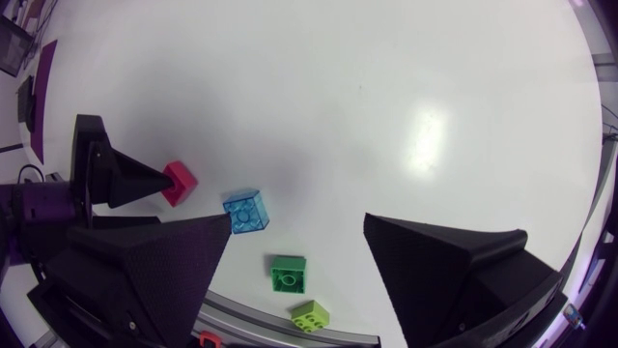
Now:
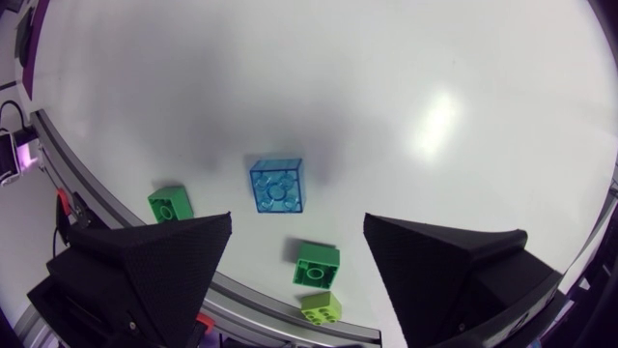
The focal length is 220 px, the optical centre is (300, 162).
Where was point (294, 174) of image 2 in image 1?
[251, 201]
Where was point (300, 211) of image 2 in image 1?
[262, 228]
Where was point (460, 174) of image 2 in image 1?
[395, 176]
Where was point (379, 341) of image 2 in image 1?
[378, 346]
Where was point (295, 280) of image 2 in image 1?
[275, 288]
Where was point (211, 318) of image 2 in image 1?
[215, 334]
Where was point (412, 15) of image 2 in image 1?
[318, 62]
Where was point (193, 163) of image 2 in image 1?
[187, 205]
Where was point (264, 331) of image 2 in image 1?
[262, 341]
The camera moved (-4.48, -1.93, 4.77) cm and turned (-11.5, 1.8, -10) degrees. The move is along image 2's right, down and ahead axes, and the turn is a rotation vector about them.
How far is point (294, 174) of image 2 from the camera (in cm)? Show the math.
Same point in image 1: (251, 201)
Lens distortion: small
Corrected for the turn = (251, 201) rotated by (11.5, -1.8, 10) degrees = (242, 147)
Shift in x = 242 − 294 = -52 px
Pixels from centre = 242 − 300 = -58 px
Depth = (focal length × move right − pixels from centre × move ahead) / shift = (220 × (-4.48) − (-58) × 4.77) / (-52) = (-985.6 − (-276.66)) / (-52) = -708.94 / (-52) = 13.6 cm
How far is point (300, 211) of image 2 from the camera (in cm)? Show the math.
Same point in image 1: (262, 228)
Lens distortion: small
Corrected for the turn = (262, 228) rotated by (11.5, -1.8, 10) degrees = (250, 175)
Shift in x = 250 − 300 = -50 px
Pixels from centre = 250 − 300 = -50 px
Depth = (focal length × move right − pixels from centre × move ahead) / shift = (220 × (-4.48) − (-50) × 4.77) / (-50) = (-985.6 − (-238.5)) / (-50) = -747.1 / (-50) = 14.9 cm
